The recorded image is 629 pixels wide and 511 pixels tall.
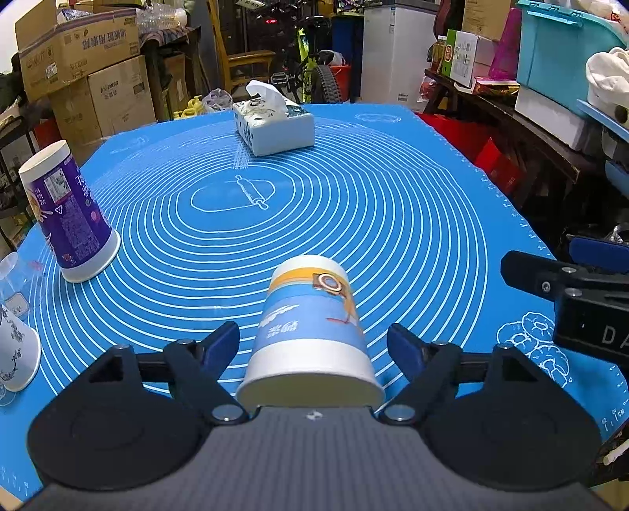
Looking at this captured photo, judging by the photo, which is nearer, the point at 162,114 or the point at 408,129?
the point at 408,129

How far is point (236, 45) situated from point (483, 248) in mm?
3095

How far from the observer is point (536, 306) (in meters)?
0.199

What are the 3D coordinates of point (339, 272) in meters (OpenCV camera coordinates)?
(0.014, 0.009, 0.164)

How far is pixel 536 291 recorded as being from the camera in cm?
10.6

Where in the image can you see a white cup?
[15,350]

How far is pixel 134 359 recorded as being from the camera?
7.7cm

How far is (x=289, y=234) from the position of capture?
263 mm

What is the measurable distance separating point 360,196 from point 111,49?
3.675 ft

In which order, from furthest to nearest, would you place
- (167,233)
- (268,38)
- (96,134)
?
(268,38), (96,134), (167,233)

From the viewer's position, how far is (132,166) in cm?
38.2

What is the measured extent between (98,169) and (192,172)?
0.220 metres

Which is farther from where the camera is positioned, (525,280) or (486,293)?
(486,293)

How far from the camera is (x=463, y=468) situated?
38 millimetres

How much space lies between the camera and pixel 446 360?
83 mm

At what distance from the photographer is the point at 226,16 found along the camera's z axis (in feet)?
6.032

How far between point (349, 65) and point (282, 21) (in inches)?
35.19

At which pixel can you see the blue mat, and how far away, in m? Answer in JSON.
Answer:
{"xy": [354, 220], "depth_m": 0.278}

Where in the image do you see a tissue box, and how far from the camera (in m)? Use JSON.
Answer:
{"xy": [275, 122], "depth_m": 0.350}

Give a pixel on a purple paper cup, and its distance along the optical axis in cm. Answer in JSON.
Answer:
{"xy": [70, 212], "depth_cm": 18.6}

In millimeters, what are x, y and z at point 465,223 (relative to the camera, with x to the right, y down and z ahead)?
(157, -35, 277)

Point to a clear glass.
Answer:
[11, 271]
